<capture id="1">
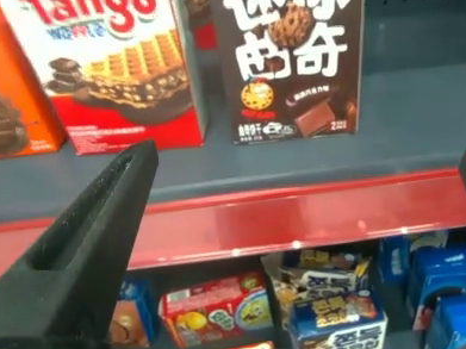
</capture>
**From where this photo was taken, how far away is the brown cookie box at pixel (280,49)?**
243 mm

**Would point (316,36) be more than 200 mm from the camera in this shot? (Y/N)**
Y

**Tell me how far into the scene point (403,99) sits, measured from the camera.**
318 mm

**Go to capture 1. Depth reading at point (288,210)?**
250 mm

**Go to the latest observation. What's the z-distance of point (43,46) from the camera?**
254 mm

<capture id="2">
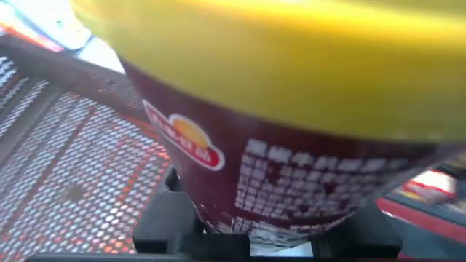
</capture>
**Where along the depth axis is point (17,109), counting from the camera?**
388 mm

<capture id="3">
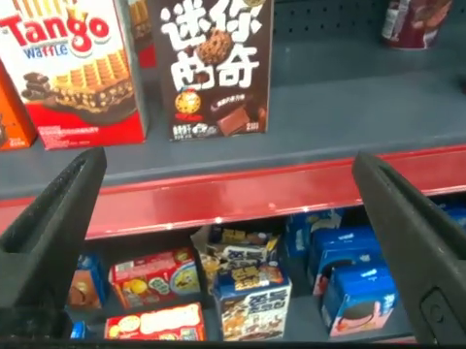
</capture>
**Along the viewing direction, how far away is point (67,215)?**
87 mm

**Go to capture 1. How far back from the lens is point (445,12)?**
465 mm

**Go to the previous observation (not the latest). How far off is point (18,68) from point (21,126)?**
94 mm

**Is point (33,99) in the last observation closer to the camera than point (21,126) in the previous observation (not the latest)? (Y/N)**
Y

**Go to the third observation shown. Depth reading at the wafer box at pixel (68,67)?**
240 mm

